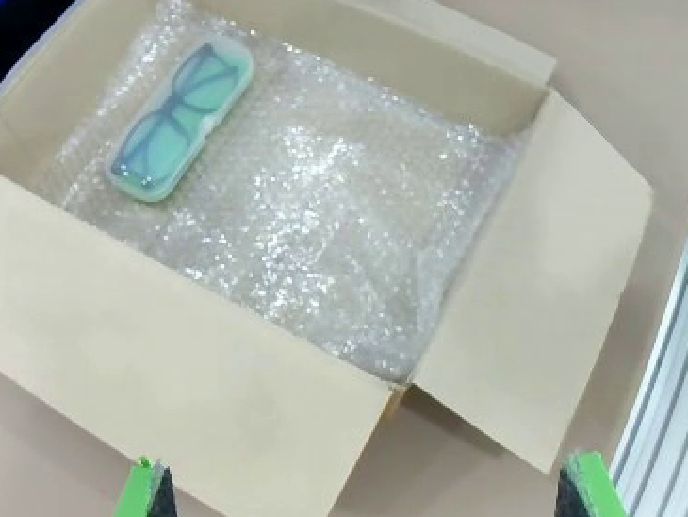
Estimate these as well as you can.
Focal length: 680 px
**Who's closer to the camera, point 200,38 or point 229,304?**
Point 229,304

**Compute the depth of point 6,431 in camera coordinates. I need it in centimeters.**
46.6 cm

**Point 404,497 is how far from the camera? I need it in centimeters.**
46.1 cm

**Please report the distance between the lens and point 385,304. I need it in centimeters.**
51.0 cm

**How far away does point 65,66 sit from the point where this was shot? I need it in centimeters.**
51.5 cm

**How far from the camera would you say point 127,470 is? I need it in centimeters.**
46.1 cm

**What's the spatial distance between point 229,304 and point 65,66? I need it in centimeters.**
26.7 cm

